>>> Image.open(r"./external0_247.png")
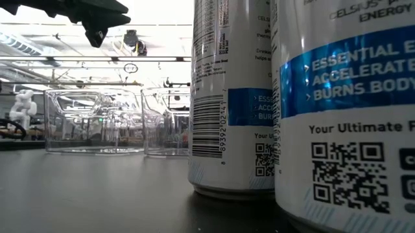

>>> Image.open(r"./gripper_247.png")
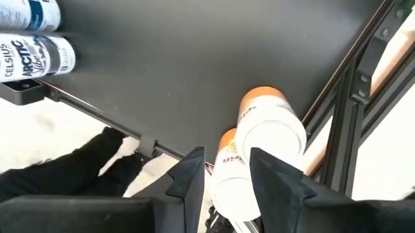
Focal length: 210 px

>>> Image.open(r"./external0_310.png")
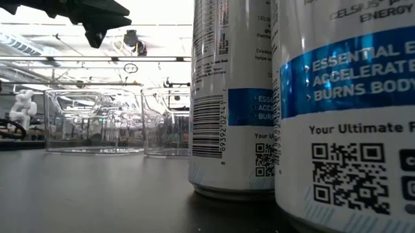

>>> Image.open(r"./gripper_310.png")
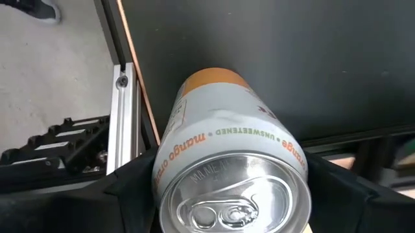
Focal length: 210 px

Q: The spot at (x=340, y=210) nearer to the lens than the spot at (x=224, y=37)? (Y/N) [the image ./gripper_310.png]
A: Y
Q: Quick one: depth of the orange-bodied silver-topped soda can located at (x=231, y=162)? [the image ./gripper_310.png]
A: Looks like 2.7 inches.
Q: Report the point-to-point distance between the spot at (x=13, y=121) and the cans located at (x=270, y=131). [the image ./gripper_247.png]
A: The distance is about 73.6 inches.
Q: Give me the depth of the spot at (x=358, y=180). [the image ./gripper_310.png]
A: About 2.8 inches.
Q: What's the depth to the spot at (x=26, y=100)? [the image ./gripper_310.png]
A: It's about 36.2 inches away.
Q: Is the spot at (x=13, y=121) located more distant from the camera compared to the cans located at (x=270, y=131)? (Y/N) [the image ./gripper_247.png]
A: Y
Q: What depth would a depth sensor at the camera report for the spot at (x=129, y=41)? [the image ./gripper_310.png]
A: That's 7.3 inches.
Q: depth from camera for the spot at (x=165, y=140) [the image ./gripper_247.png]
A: The camera is 13.8 inches from the spot at (x=165, y=140).
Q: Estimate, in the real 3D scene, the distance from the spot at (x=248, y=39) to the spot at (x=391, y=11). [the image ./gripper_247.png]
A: Roughly 5.9 inches.
